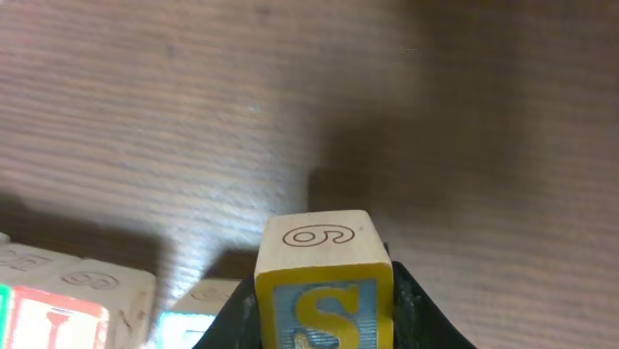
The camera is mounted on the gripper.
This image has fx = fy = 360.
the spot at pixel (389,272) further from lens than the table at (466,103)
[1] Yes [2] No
2
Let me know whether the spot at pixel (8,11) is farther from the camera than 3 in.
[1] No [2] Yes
2
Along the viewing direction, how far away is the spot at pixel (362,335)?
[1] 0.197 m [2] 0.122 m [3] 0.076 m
3
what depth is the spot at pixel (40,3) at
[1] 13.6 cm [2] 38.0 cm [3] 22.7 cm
1
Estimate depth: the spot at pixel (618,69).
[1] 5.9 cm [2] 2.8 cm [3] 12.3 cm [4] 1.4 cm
3
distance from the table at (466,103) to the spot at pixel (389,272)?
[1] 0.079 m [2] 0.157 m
1
